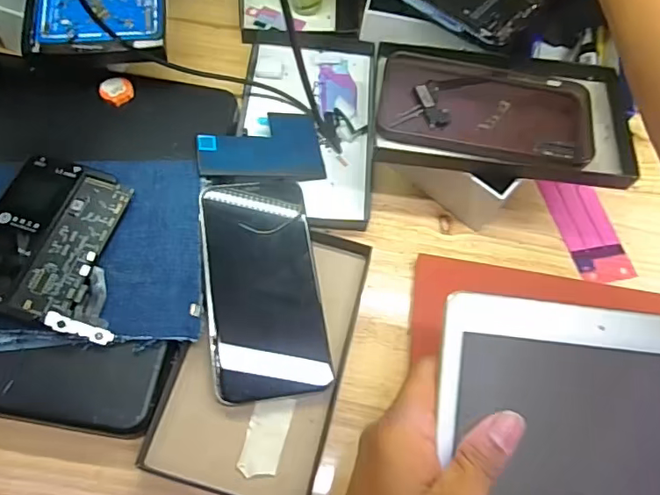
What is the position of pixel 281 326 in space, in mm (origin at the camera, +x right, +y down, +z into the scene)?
(-31, 50, 314)

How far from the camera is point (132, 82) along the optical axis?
37.3 centimetres

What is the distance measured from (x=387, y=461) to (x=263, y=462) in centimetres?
8.9

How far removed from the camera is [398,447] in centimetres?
23.8

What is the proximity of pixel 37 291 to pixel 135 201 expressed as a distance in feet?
0.270

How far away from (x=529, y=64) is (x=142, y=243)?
31.3cm

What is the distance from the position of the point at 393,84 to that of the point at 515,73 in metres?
0.091

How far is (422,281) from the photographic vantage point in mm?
357

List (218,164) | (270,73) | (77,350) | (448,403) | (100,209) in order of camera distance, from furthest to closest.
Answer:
(270,73) → (218,164) → (100,209) → (77,350) → (448,403)

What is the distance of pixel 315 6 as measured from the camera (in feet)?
1.509

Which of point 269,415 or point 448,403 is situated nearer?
point 448,403

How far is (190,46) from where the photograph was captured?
0.425m

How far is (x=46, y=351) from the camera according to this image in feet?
0.939

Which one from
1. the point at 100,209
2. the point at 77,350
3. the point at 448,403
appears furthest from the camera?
the point at 100,209

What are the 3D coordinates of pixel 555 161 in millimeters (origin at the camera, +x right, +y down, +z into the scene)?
(151, -57, 349)

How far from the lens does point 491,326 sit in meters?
0.270

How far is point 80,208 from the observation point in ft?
1.033

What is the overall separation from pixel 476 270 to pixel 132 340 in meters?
0.237

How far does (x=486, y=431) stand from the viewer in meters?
0.254

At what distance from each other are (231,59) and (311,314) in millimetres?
244

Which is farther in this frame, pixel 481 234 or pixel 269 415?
pixel 481 234

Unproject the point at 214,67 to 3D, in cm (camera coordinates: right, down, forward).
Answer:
(-9.8, -15.3, 42.3)

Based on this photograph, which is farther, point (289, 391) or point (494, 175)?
point (494, 175)
